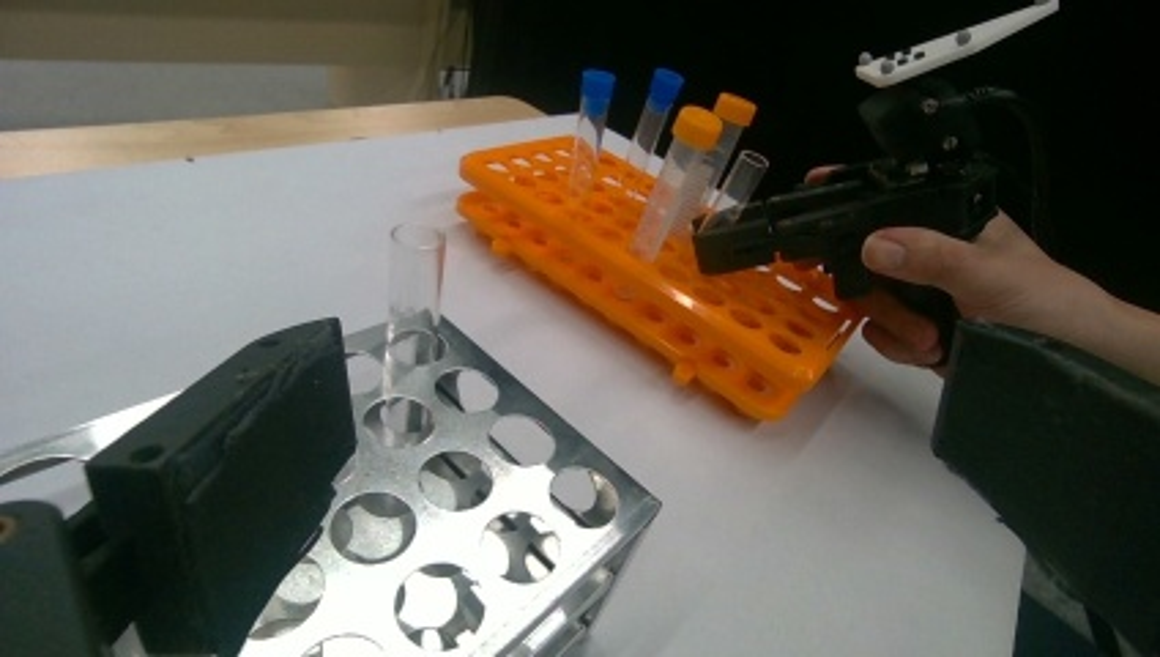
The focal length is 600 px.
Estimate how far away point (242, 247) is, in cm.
31.9
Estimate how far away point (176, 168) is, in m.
0.361
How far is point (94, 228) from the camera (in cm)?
29.9
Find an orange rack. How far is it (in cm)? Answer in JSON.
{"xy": [750, 329], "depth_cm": 29.5}
